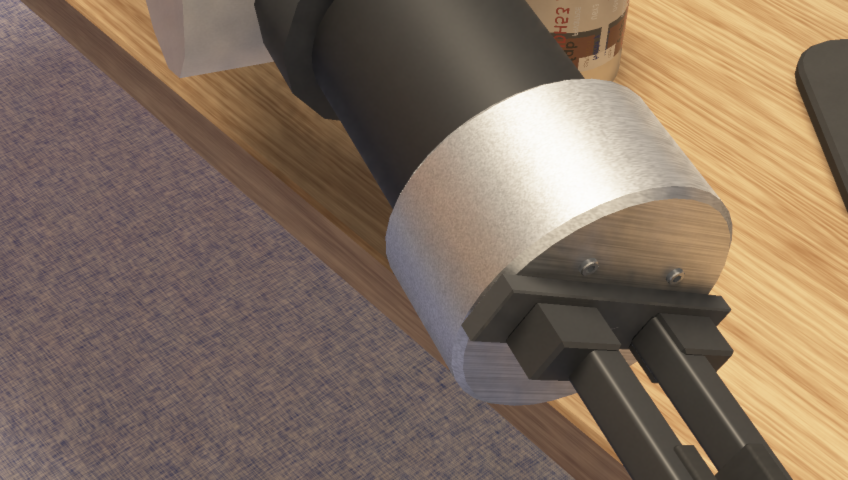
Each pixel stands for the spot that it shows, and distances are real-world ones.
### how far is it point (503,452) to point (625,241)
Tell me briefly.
Approximately 1.190 m.

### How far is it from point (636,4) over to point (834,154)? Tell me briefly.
Roughly 0.139 m.

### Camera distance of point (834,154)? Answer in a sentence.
The depth is 0.585 m.

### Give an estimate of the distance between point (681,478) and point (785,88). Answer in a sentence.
The distance is about 0.356 m.

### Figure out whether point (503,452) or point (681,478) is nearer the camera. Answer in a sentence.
That would be point (681,478).

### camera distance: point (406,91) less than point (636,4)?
yes

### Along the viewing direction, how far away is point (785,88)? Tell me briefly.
Somewhere near 0.633 m.

